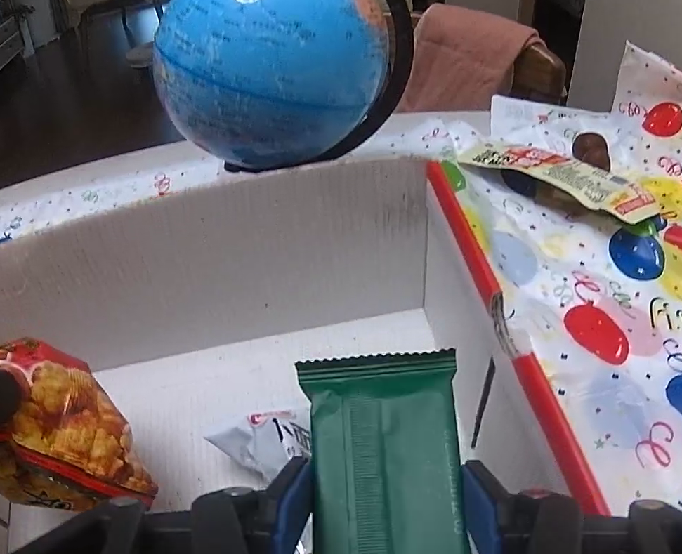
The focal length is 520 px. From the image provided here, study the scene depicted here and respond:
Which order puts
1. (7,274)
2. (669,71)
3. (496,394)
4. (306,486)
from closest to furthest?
(306,486) → (496,394) → (7,274) → (669,71)

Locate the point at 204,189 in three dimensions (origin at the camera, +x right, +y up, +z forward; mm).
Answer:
(-66, 43, 247)

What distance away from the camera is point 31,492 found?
0.581 feet

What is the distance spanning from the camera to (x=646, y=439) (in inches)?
9.25

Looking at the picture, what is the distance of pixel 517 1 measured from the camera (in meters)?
1.782

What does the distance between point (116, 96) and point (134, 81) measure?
0.179 meters

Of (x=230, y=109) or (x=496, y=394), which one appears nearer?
(x=496, y=394)

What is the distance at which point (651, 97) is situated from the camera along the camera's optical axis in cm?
40.8

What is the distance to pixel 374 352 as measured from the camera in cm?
30.5

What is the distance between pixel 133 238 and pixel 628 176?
0.388 metres

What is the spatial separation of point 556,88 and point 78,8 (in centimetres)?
328.9

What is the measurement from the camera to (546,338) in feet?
0.952

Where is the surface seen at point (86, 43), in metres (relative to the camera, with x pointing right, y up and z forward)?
(-1.768, 1.656, 3.058)

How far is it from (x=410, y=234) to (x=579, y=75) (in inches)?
35.12

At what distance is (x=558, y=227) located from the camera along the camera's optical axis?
37.2cm

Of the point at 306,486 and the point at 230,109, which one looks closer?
the point at 306,486

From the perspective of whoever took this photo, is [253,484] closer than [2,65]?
Yes

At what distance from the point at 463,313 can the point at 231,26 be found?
178 millimetres

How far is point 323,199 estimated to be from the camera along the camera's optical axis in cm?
26.2

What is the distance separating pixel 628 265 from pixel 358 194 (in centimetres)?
20.8

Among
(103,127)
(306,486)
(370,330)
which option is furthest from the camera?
(103,127)

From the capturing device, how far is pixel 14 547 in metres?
0.224

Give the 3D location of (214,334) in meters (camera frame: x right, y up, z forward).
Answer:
(-0.077, -0.033, 0.310)
